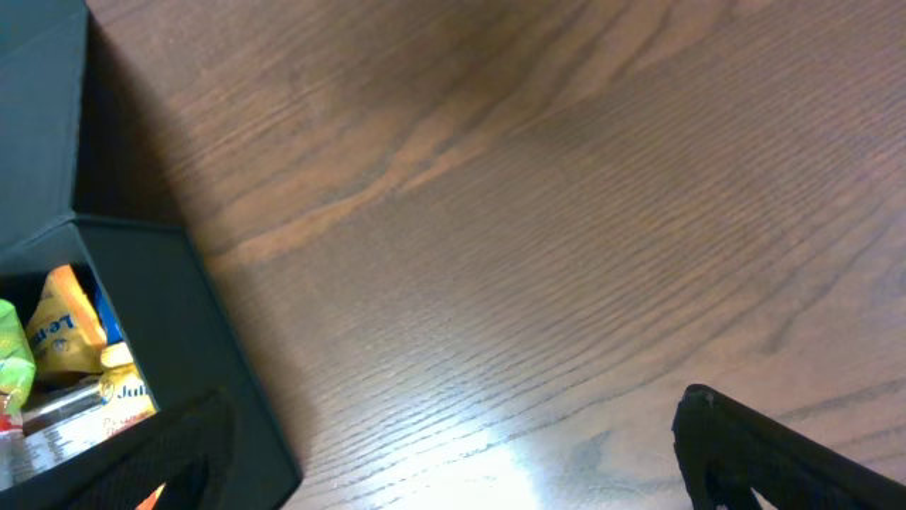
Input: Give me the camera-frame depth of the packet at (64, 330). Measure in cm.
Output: approximately 25.5cm
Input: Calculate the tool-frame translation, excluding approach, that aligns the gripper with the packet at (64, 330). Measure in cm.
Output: left: 21.7cm / down: 7.5cm
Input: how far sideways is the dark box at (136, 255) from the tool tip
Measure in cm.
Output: left: 17.0cm
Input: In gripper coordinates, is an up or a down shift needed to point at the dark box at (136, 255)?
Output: down
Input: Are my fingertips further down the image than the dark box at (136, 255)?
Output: yes
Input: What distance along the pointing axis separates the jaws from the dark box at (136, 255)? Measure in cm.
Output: approximately 15.1cm
